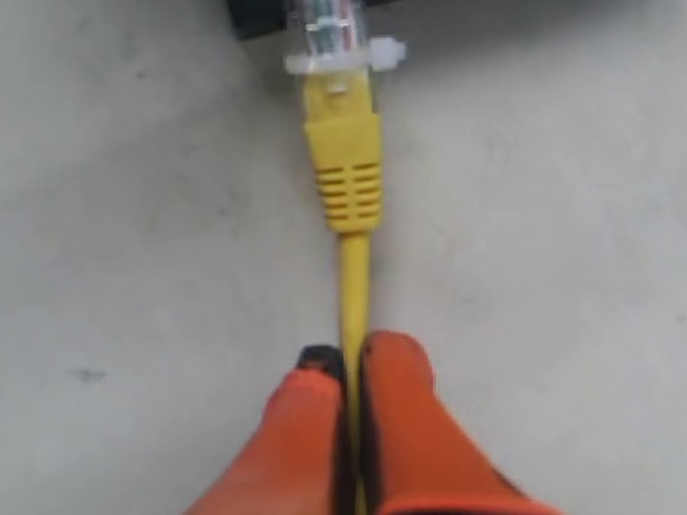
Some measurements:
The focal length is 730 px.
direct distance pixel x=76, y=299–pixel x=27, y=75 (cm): 4
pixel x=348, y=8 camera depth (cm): 11
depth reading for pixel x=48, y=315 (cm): 14
